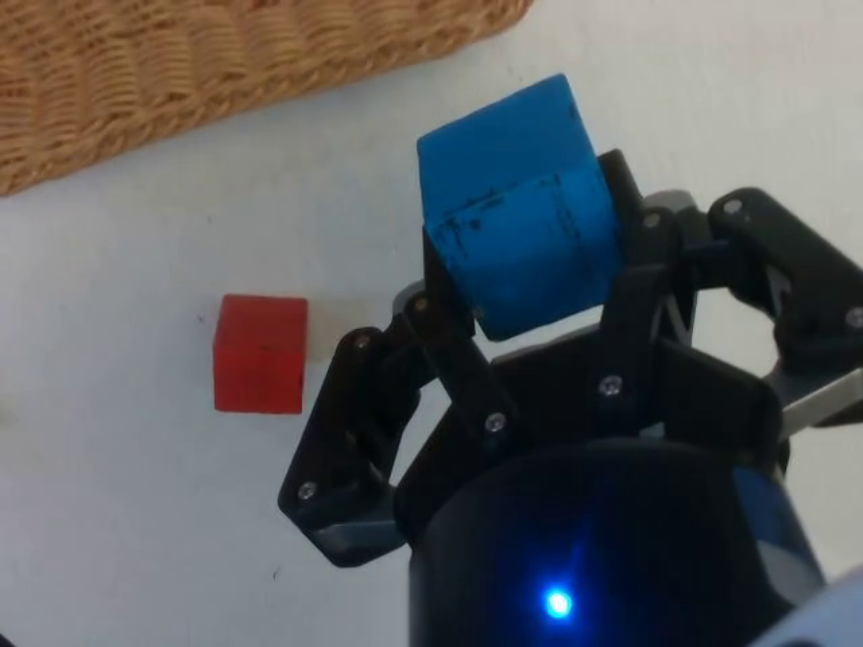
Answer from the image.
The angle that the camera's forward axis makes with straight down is 37°.
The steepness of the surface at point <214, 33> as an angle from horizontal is 66°.
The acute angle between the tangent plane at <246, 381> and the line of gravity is 89°.
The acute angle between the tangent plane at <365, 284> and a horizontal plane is 0°.
